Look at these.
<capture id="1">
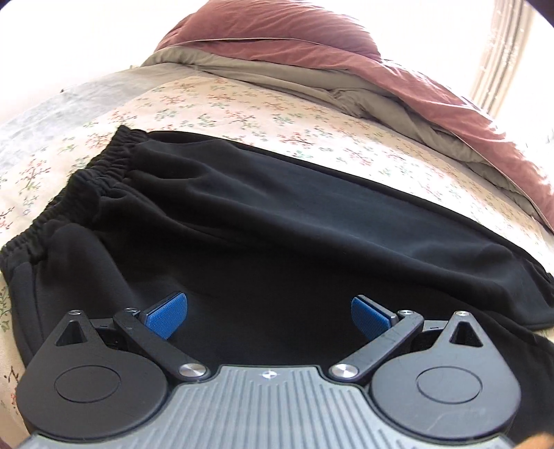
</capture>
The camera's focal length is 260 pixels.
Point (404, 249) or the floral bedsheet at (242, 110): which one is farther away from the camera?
The floral bedsheet at (242, 110)
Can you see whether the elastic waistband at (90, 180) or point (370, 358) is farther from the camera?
The elastic waistband at (90, 180)
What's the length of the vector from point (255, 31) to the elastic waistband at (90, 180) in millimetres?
703 mm
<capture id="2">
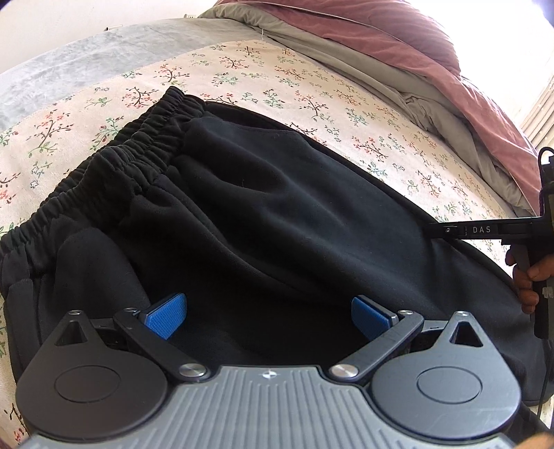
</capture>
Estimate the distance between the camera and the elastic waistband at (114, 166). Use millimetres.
145 mm
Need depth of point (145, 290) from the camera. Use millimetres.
143 mm
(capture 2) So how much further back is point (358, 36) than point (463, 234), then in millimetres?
280 mm
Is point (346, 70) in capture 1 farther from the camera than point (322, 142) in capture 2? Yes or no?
Yes
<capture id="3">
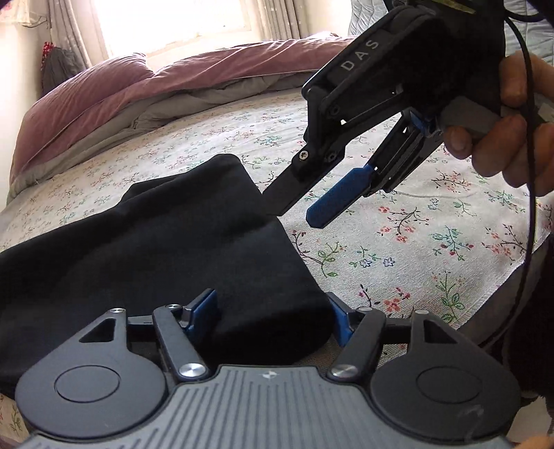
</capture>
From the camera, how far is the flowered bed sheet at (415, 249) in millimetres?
175 mm
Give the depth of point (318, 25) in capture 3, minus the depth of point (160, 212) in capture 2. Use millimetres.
1776 mm
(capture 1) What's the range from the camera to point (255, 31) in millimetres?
593 mm
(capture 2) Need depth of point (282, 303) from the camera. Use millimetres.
154 mm
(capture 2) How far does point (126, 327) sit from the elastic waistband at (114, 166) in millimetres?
116 mm
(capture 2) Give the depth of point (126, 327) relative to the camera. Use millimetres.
78 mm
